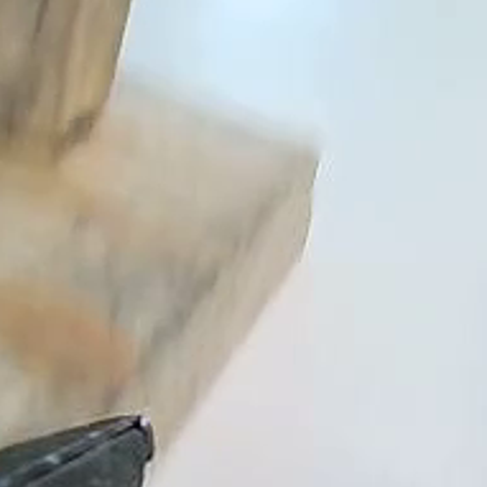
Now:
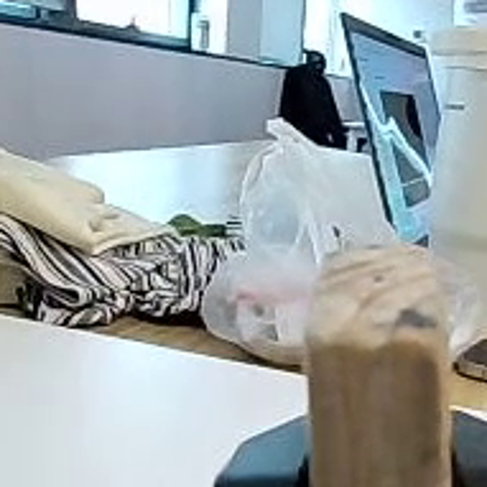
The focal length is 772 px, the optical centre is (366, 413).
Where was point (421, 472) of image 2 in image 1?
moved
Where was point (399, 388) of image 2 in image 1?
moved
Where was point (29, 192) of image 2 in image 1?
out of view
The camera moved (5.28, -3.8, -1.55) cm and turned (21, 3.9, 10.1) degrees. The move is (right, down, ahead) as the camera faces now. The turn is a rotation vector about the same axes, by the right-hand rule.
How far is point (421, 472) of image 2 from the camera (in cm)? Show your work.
Match in image 1: it moved, so can't triangulate
Depth by eye ≈ 6.8 cm
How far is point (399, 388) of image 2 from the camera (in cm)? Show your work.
Match in image 1: it moved, so can't triangulate
Depth by eye ≈ 6.5 cm
